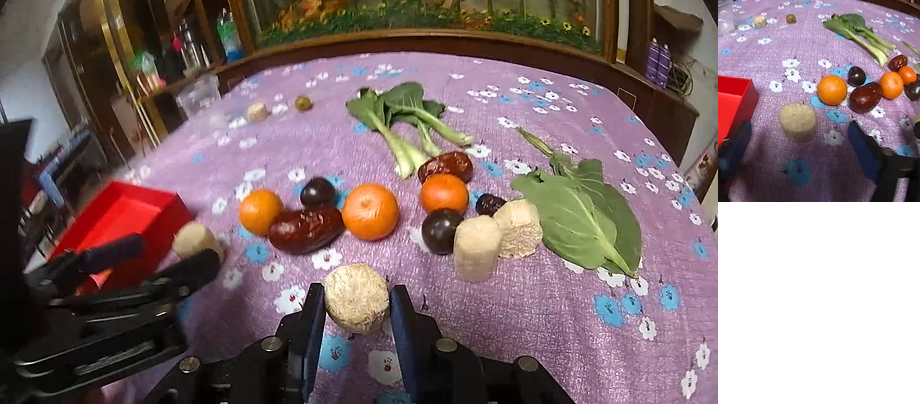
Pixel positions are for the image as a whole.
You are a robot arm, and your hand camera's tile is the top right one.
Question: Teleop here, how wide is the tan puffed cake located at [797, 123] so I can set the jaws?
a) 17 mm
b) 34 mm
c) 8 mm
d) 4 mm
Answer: b) 34 mm

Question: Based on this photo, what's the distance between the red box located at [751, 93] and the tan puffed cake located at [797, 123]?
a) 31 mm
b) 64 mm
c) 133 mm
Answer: b) 64 mm

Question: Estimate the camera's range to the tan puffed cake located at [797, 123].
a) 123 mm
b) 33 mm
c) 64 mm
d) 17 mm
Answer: a) 123 mm

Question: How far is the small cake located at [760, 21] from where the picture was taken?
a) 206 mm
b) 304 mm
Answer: b) 304 mm

